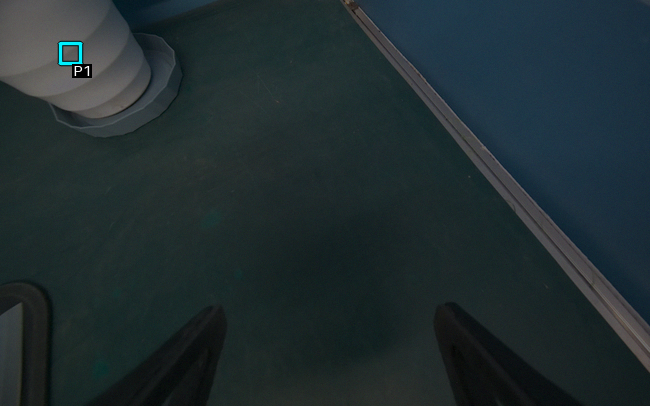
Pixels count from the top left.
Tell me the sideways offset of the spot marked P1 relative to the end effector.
20.8 cm left

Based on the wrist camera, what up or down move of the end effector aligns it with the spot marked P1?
10.4 cm up

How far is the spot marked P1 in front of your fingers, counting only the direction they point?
about 14.7 cm

